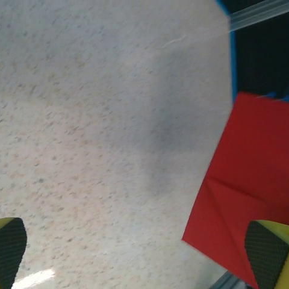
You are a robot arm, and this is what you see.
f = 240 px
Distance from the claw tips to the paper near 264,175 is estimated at 19.2 centimeters.
